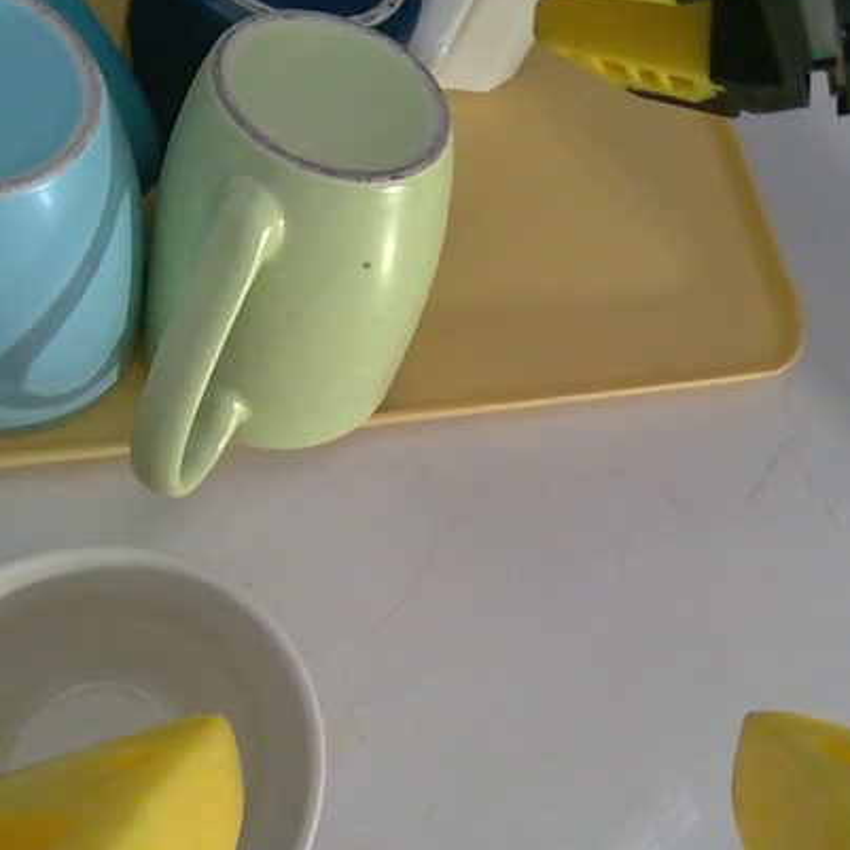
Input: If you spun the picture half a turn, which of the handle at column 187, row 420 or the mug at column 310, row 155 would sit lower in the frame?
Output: the mug
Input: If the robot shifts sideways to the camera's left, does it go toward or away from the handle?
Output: toward
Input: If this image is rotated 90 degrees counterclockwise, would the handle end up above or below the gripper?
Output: below
